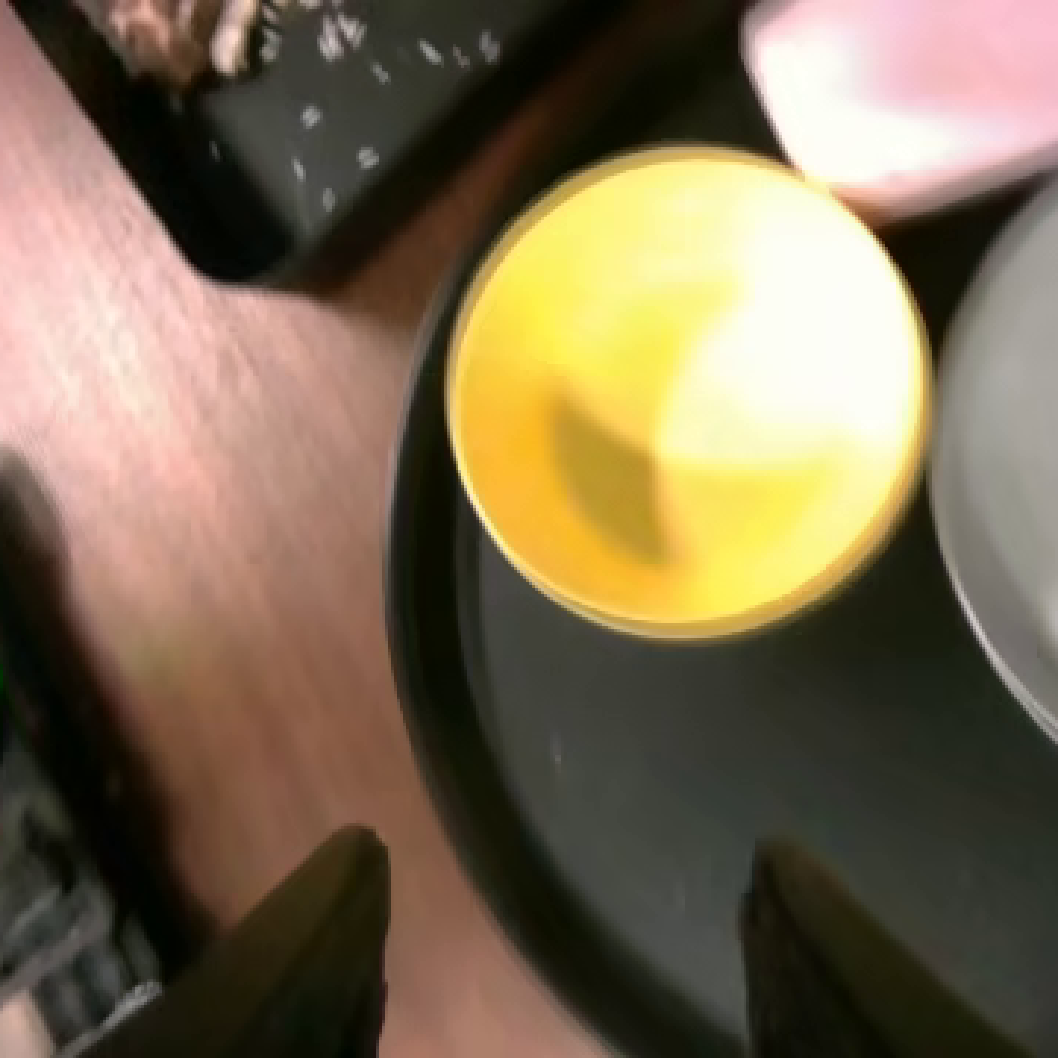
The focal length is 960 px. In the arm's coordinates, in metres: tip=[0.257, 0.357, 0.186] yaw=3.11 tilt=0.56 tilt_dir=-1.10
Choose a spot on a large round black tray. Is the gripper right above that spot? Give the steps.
Large round black tray: at (621, 753)
Spot straight below the gripper: (752, 681)
Error right in the image ≈ -0.039 m
Error up in the image ≈ -0.023 m
Image right, in the arm's axes = (cos(yaw), sin(yaw)) = (cos(3.11), sin(3.11)) = (-1.000, 0.032)
Image up, in the arm's axes = (-sin(yaw), cos(yaw)) = (-0.032, -1.000)
Move = error right * image right + error up * image up = -0.039 * (-1.000, 0.032) + (-0.023) * (-0.032, -1.000) = (0.040, 0.022) m
New position = tip + move = (0.257, 0.357) + (0.040, 0.022) = (0.297, 0.379) m
Distance to move = sqrt(0.040^2 + 0.022^2) = 0.046 m
Lined up (within 0.02 m)? 0.046 >= 0.02, so no
